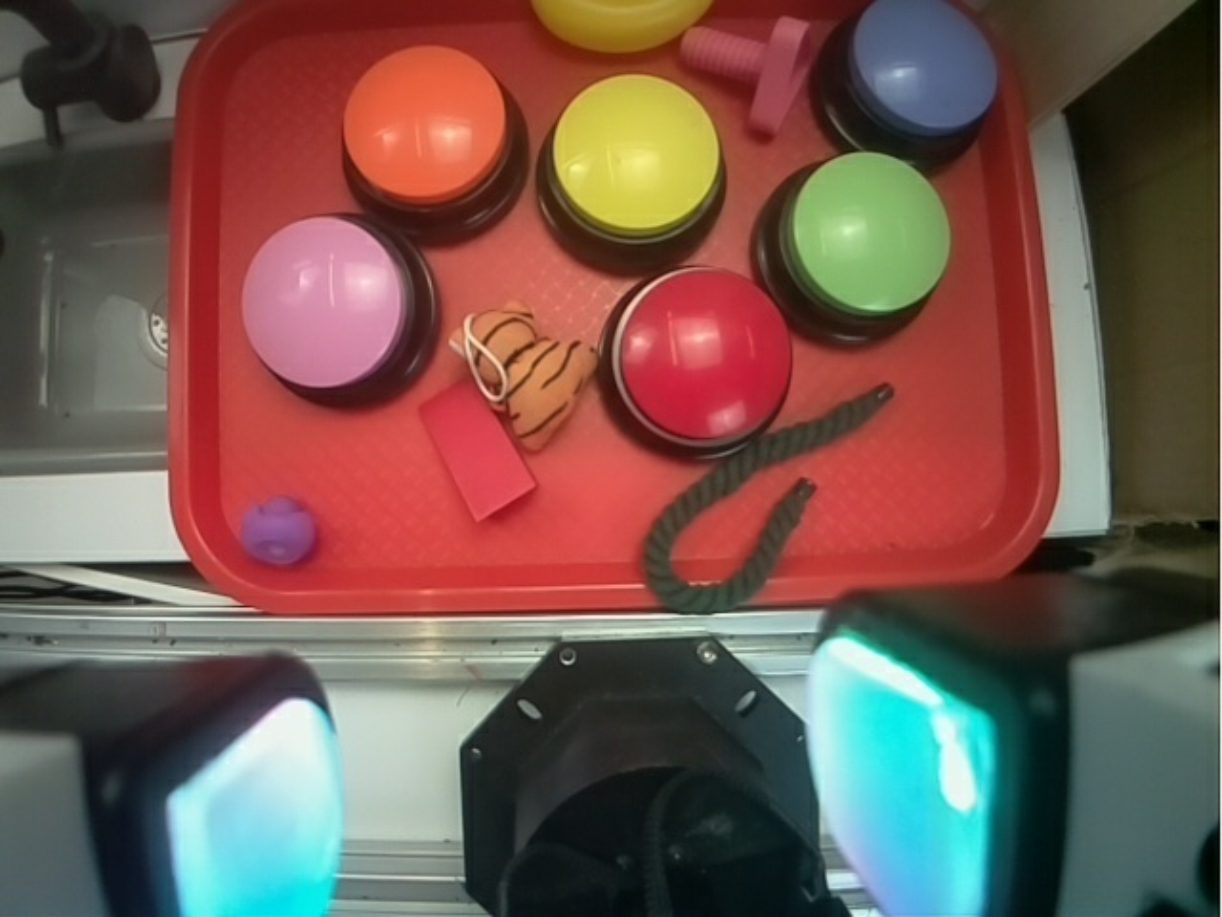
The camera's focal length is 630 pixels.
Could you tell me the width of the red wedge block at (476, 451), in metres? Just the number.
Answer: 0.030
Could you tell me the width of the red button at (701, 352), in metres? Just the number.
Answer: 0.074
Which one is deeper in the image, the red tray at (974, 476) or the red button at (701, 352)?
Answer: red tray
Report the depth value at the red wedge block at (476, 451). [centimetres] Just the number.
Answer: 27.3
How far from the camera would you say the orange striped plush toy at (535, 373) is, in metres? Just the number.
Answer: 0.254
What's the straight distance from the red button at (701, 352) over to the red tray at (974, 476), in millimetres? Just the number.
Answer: 154
